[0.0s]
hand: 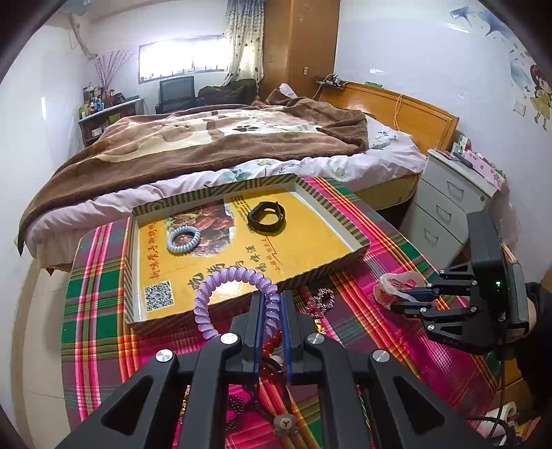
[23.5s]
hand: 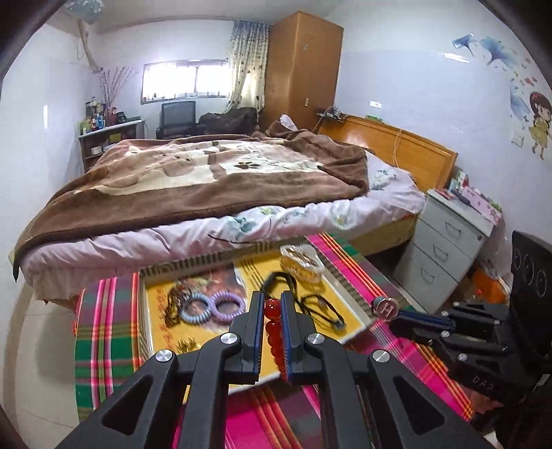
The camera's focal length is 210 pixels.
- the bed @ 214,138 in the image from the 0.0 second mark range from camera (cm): 83
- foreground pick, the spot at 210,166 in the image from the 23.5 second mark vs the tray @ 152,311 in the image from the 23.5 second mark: tray @ 152,311 in the image from the 23.5 second mark
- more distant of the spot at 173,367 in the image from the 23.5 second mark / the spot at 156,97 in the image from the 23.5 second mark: spot at 156,97 in the image from the 23.5 second mark
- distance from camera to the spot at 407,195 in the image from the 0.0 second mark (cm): 93
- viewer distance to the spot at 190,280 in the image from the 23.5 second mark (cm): 34
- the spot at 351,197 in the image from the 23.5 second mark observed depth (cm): 89
